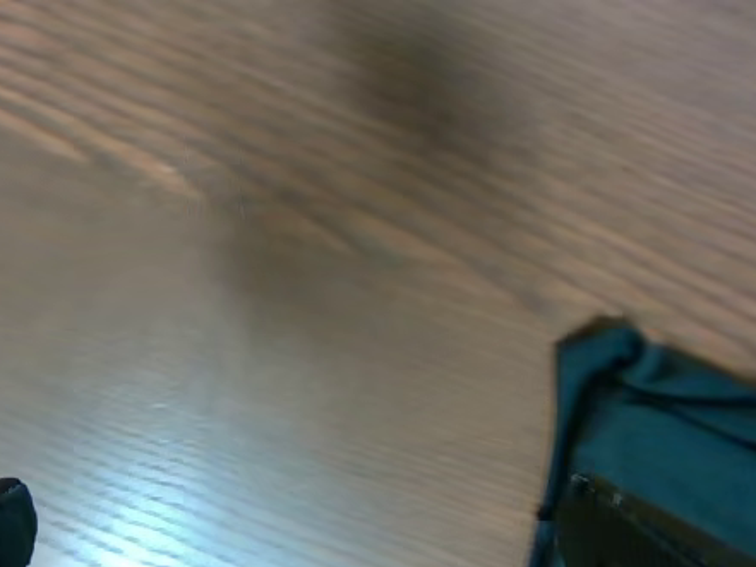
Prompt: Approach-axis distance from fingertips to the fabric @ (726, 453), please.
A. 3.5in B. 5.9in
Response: B

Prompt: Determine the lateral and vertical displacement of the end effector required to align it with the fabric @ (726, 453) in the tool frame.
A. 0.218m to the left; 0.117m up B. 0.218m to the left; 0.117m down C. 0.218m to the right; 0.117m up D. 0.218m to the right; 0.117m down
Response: D

